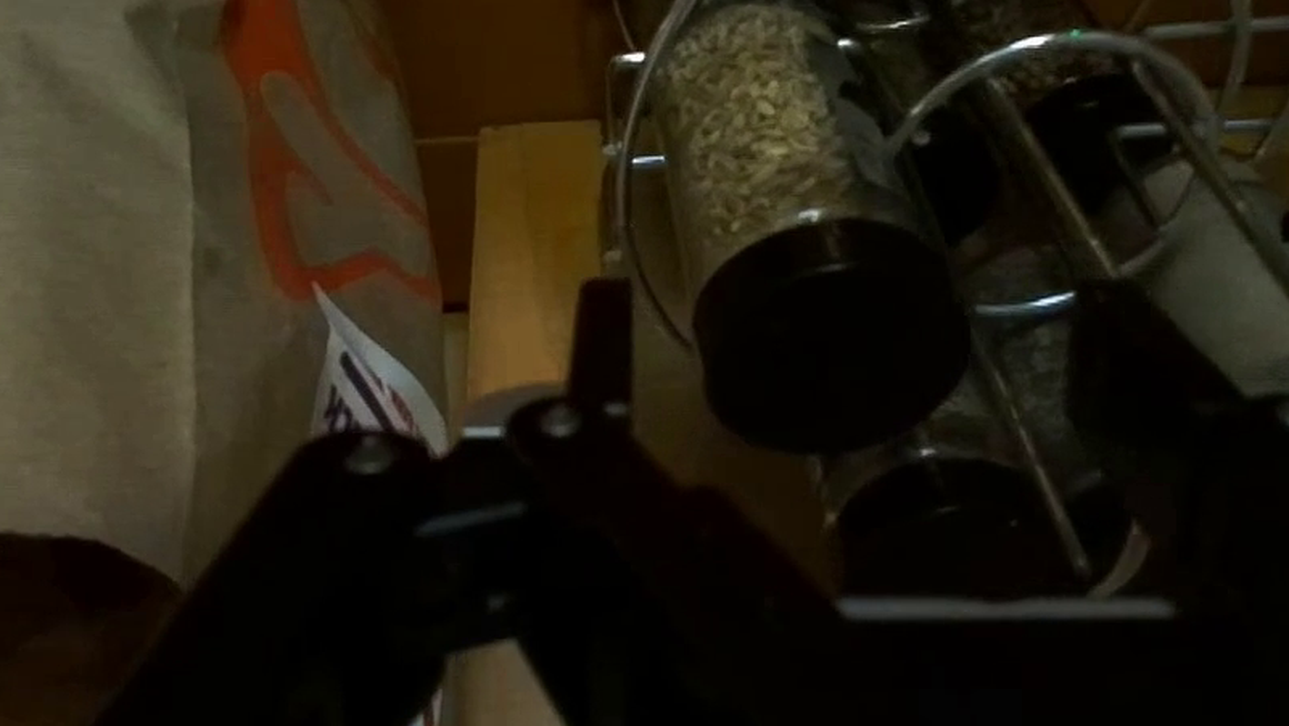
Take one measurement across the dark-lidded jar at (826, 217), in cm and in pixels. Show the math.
Physical size ≈ 3.9 cm
Edge pixels: (683, 248), (913, 199)
Size in the image = √((913 − 683)² + (248 − 199)²) = 235 px
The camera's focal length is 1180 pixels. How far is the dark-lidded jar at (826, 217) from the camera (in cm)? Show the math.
Distance from the camera = focal length × physical size ÷ size in the image = 1180 × 3.9 ÷ 235 = 19.6 cm
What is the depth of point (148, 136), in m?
0.209
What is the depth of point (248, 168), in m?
0.239
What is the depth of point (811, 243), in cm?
18.2
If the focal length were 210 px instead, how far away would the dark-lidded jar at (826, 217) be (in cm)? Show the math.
Distance from the camera = focal length × physical size ÷ size in the image = 210 × 3.9 ÷ 235 = 3.5 cm
